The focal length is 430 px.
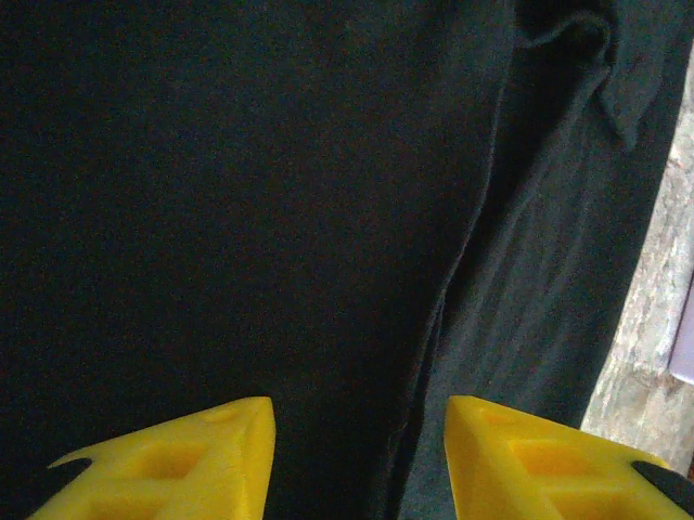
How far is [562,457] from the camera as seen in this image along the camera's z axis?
0.07 m

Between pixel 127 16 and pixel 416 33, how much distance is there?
6.5 cm

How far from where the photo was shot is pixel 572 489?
5.7 centimetres

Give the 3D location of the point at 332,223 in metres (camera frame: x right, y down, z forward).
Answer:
(-0.005, -0.009, 0.099)

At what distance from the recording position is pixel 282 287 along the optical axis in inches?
3.74

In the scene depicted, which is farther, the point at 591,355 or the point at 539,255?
the point at 591,355

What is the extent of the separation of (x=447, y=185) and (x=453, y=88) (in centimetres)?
2.6

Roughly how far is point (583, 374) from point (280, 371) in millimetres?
166

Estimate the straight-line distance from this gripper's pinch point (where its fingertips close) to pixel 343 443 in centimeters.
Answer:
2.5

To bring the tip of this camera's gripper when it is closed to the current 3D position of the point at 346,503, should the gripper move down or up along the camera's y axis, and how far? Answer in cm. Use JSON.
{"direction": "down", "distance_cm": 3.3}

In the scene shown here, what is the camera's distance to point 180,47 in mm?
75

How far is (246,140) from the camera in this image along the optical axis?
3.34 inches

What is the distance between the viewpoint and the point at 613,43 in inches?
6.49

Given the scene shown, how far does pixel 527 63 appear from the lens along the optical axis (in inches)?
5.58

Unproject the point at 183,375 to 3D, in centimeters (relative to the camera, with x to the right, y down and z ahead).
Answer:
(-3.4, 2.3, 8.6)

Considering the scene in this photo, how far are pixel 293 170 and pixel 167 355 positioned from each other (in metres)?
0.05

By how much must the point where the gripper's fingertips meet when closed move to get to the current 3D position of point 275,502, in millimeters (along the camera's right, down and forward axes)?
(-20, 25, 12)

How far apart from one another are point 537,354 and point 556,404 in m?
0.04

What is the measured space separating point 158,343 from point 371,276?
0.05 m

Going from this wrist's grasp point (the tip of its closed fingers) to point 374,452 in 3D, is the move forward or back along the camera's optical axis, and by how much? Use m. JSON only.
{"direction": "forward", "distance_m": 0.027}

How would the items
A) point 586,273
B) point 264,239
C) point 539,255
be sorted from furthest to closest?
point 586,273, point 539,255, point 264,239

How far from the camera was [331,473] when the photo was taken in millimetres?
113

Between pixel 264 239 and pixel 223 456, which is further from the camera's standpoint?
pixel 264 239

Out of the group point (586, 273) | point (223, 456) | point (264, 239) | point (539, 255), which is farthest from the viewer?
point (586, 273)

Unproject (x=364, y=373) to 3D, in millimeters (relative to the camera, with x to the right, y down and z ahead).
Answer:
(3, 30, 113)

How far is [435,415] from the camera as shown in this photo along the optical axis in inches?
5.40

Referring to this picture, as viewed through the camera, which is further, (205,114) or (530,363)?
(530,363)
